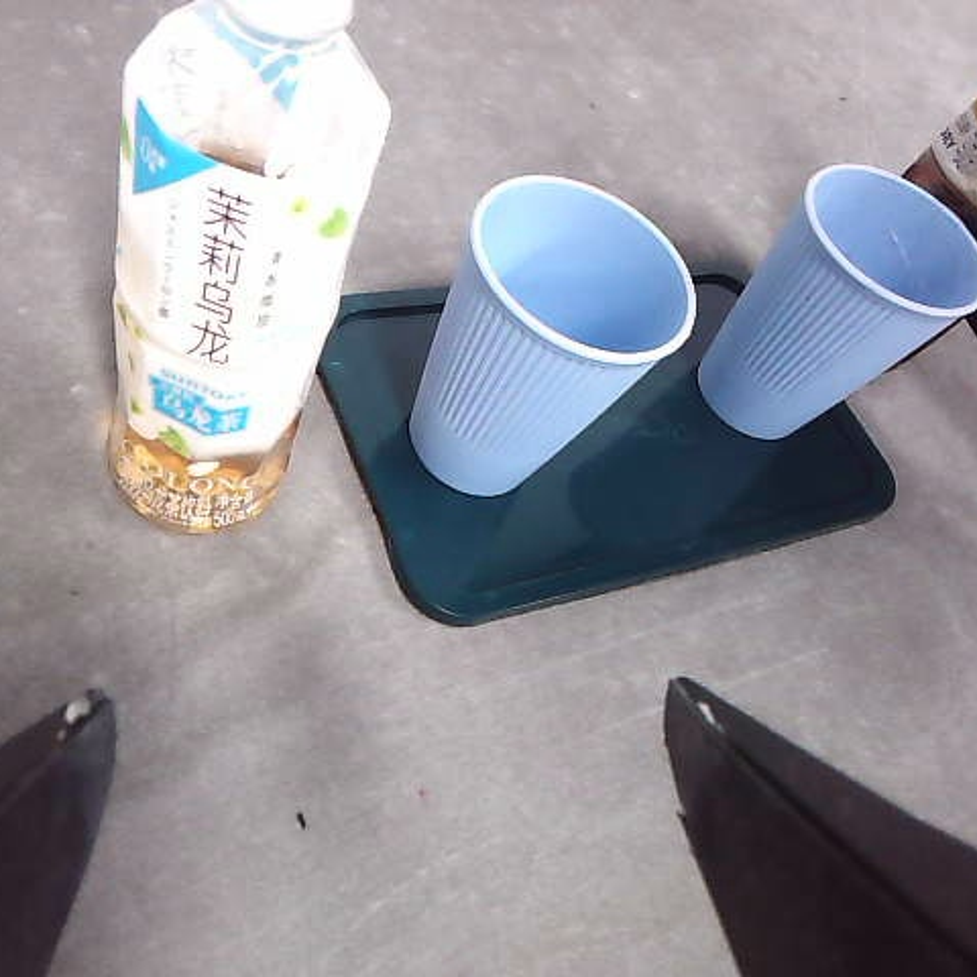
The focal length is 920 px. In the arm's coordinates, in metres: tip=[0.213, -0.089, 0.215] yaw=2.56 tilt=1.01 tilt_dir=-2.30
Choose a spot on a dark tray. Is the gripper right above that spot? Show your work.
Dark tray: at (658, 493)
Going straight down, the gripper lands at: (238, 974)
Error right in the image ≈ 0.174 m
Error up in the image ≈ 0.204 m
Image right, in the arm's axes = (cos(yaw), sin(yaw)) = (cos(2.56), sin(2.56)) = (-0.836, 0.549)
Image up, in the arm's axes = (-sin(yaw), cos(yaw)) = (-0.549, -0.836)
Move = error right * image right + error up * image up = 0.174 * (-0.836, 0.549) + 0.204 * (-0.549, -0.836) = (-0.257, -0.075) m
Target = tip + move = (0.213, -0.089) + (-0.257, -0.075) = (-0.044, -0.164) m
Distance to move = sqrt((-0.257)^2 + (-0.075)^2) = 0.268 m
Lined up (within 0.02 m)? 0.268 >= 0.02, so no
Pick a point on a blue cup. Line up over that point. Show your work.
Blue cup: at (861, 316)
Going straight down, the gripper lands at: (238, 974)
Error right in the image ≈ 0.222 m
Error up in the image ≈ 0.234 m
Image right, in the arm's axes = (cos(yaw), sin(yaw)) = (cos(2.56), sin(2.56)) = (-0.836, 0.549)
Image up, in the arm's axes = (-sin(yaw), cos(yaw)) = (-0.549, -0.836)
Move = error right * image right + error up * image up = 0.222 * (-0.836, 0.549) + 0.234 * (-0.549, -0.836) = (-0.314, -0.074) m
Target = tip + move = (0.213, -0.089) + (-0.314, -0.074) = (-0.101, -0.163) m
Distance to move = sqrt((-0.314)^2 + (-0.074)^2) = 0.323 m
Lined up before the move (within 0.02 m)? 0.323 >= 0.02, so no
